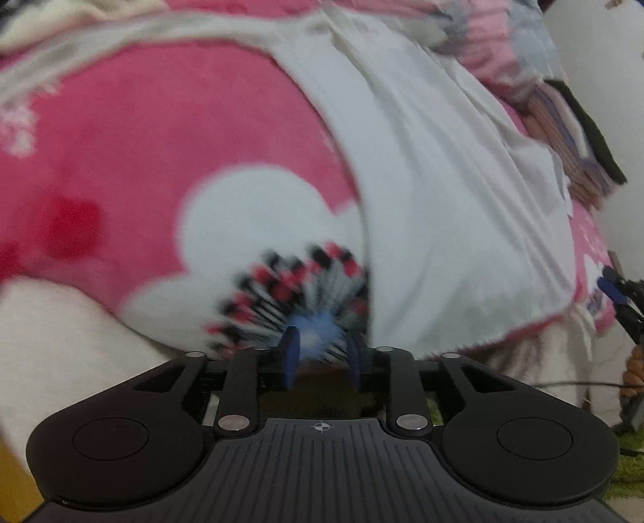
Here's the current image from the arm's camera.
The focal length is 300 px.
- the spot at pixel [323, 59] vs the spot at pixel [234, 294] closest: spot at pixel [234, 294]
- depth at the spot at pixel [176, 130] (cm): 18.4
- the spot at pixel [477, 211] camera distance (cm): 27.0
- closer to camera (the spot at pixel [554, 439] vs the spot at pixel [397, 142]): spot at pixel [554, 439]
